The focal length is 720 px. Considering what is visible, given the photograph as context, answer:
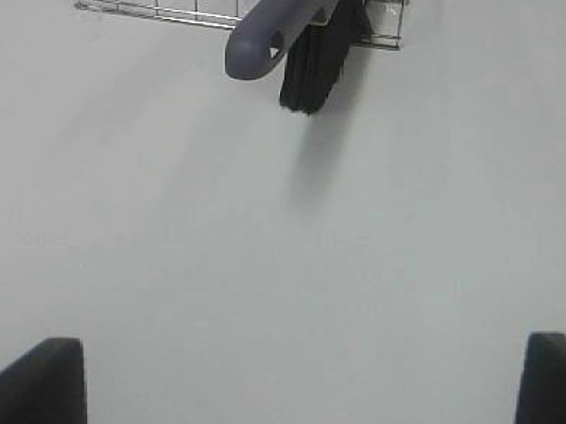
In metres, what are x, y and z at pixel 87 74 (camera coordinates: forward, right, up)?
(0.594, -0.158, 0.112)

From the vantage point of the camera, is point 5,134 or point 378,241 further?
point 5,134

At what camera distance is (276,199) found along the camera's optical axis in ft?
1.65

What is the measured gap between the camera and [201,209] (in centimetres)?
49.5

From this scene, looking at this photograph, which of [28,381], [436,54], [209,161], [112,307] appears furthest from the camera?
[436,54]

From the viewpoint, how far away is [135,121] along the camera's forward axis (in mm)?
557

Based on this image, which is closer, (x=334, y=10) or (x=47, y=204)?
(x=47, y=204)

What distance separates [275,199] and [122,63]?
201mm

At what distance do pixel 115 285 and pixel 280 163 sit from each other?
5.99 inches

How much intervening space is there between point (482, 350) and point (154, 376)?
0.620 ft

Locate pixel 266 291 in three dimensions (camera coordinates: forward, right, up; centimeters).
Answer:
(45.0, -1.0, -4.9)

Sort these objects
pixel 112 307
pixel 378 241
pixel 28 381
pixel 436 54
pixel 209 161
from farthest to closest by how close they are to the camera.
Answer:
pixel 436 54, pixel 209 161, pixel 378 241, pixel 112 307, pixel 28 381

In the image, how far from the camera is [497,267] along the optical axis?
468 millimetres

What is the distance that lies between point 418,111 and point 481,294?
182 mm

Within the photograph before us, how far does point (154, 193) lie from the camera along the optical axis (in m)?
0.50

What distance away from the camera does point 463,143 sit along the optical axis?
0.55 meters

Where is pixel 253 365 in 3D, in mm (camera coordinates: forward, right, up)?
(414, -17, -87)

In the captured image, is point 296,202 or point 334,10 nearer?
point 296,202

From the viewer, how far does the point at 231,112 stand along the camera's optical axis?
568 millimetres

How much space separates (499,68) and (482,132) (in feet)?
0.30

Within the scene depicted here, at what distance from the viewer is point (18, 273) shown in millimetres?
452

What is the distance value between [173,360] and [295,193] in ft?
0.50

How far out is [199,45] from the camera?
630 mm
